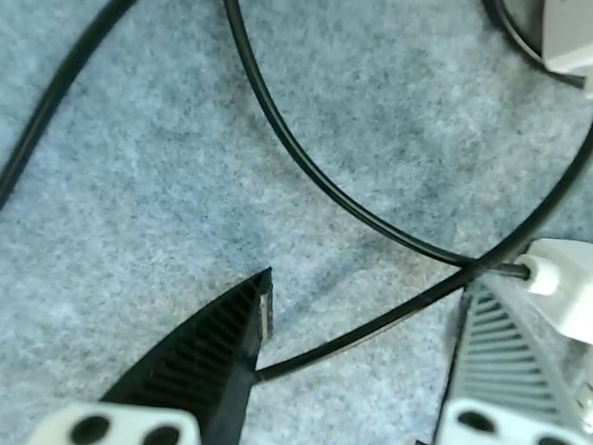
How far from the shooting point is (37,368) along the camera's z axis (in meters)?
0.126

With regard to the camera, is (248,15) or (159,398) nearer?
(159,398)

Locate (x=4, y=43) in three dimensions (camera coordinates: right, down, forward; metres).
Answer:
(-0.069, -0.042, 0.102)

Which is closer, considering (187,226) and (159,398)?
(159,398)

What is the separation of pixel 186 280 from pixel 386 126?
0.071m

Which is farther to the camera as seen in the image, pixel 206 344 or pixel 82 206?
pixel 82 206

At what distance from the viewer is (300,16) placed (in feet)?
0.355

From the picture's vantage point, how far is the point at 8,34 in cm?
10.1

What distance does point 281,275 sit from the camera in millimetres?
127

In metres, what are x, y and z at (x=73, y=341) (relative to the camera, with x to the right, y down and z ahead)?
(-0.064, 0.034, 0.125)

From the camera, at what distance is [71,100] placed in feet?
0.353

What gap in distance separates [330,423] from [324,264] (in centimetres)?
5.7

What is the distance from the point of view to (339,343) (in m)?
0.129

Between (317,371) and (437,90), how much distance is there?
0.091m

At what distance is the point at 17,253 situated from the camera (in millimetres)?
116

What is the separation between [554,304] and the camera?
0.412 feet

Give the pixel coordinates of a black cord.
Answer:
(306,167)
